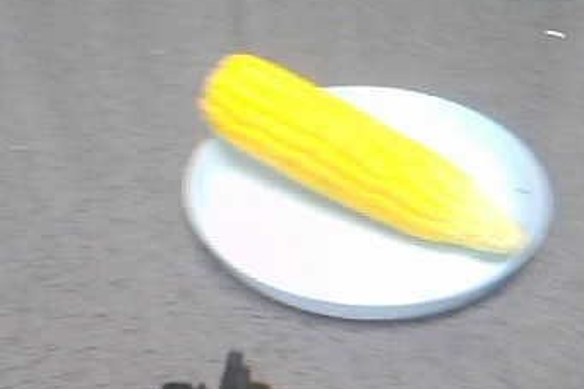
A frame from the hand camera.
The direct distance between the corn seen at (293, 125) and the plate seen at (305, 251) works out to 6.5 cm.
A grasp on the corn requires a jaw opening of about 4.3 cm.
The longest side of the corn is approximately 18.5 cm.
